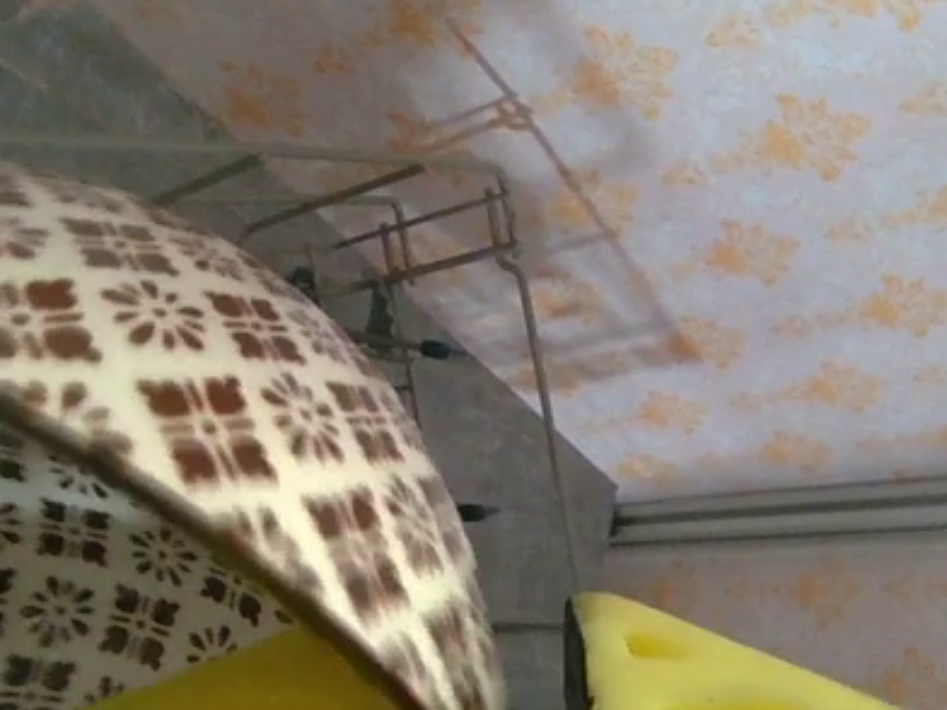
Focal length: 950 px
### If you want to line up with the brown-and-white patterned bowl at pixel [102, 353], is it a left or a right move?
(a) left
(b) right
a

